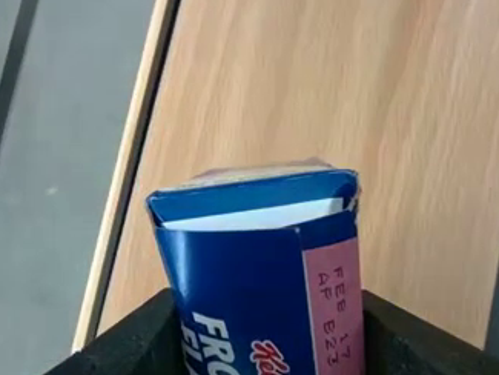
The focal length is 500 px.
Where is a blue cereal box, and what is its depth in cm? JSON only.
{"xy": [255, 226], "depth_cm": 8.3}
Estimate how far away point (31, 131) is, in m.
1.531
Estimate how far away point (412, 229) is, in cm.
23.5
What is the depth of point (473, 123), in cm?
23.3
